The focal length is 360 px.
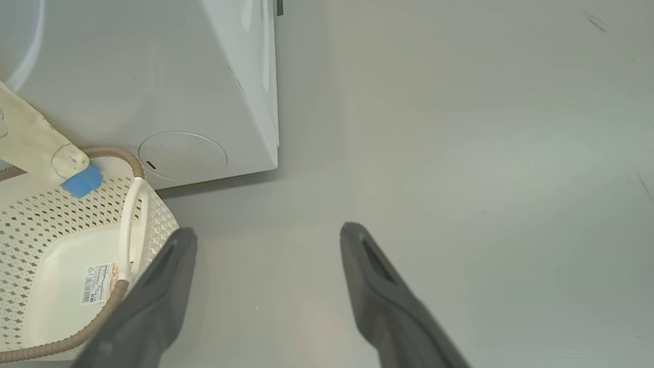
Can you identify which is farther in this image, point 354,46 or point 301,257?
point 354,46

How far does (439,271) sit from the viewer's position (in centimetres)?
43.4

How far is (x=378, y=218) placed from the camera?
47.9 centimetres

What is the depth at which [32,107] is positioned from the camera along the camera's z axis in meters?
0.344

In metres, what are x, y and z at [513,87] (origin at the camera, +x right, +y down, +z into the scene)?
(0.255, -0.132, 0.561)

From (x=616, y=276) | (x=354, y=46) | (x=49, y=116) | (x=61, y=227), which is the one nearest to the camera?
(x=49, y=116)

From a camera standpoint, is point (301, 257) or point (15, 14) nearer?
point (15, 14)

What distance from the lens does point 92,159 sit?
40.9 cm

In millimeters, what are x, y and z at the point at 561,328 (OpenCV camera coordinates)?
(235, 146, 389)

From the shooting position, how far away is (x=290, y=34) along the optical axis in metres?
0.705

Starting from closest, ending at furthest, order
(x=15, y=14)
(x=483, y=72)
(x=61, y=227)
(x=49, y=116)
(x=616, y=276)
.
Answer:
(x=15, y=14) → (x=49, y=116) → (x=616, y=276) → (x=61, y=227) → (x=483, y=72)

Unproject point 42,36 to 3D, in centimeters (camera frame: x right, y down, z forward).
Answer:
(-24.1, -12.8, 28.8)

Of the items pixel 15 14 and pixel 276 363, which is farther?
pixel 276 363

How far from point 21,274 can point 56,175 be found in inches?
7.73

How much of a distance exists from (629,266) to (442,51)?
38.1cm

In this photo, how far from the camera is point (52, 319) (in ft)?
1.465

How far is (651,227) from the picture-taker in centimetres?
43.3

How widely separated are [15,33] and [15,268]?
345 millimetres

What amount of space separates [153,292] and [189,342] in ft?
1.315

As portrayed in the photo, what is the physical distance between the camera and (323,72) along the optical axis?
25.05 inches

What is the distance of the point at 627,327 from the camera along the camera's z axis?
383 mm

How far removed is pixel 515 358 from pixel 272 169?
0.370 meters

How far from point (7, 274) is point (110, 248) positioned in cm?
14.6
